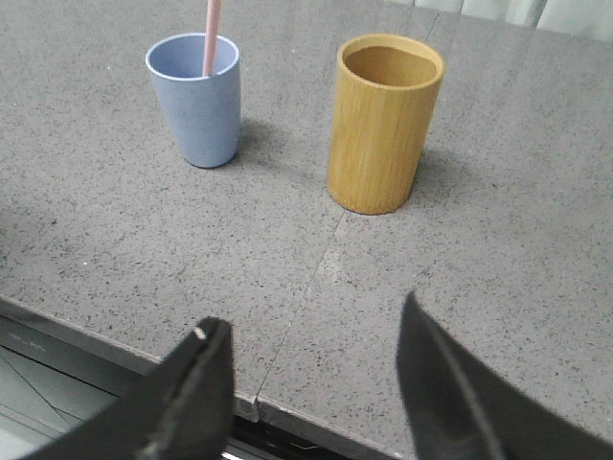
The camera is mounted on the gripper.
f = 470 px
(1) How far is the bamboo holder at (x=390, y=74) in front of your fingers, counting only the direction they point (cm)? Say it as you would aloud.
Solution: thirty-two centimetres
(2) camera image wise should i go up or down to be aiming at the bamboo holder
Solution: up
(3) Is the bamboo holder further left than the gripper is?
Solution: no
